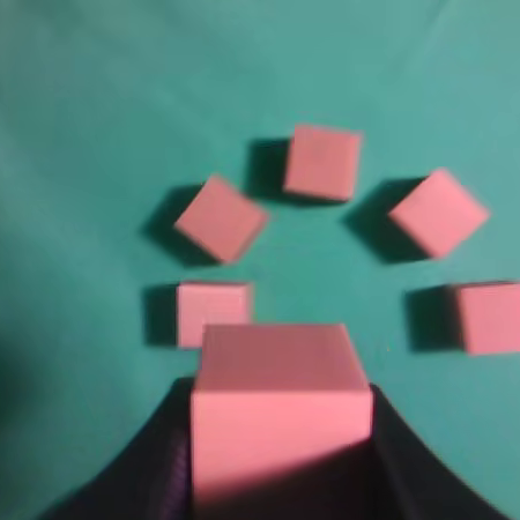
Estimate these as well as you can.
**Question:** From this photo, how wide is the cube near (439, 214), in centimetres?
**Answer:** 3.1

**Question:** From the camera, how far is the cube near (439, 214), in centimetres?
**Answer:** 24.8

